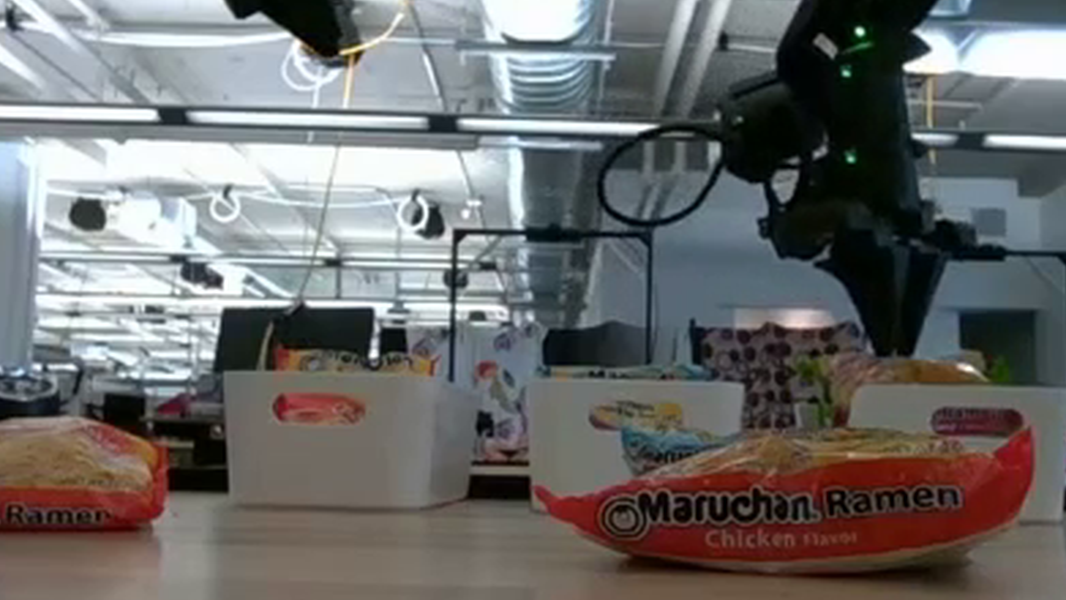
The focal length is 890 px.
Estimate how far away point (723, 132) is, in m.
0.67
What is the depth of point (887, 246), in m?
0.57
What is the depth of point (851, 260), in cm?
58.7
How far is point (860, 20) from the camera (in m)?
0.61
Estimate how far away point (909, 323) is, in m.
0.62
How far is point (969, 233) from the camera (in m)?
0.65
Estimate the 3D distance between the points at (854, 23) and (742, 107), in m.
0.10
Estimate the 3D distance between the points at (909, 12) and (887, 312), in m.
0.21
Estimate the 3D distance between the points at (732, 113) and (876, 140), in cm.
11.7
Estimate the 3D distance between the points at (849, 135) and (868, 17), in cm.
8.2
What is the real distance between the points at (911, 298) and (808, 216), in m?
0.12
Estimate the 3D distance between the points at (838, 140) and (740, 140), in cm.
7.7
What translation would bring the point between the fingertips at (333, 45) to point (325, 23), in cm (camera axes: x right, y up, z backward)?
0.0, 0.7, 1.8
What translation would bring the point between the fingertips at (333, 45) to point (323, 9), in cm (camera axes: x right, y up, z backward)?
-0.2, 1.5, 2.0
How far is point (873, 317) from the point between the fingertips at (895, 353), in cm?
3.5
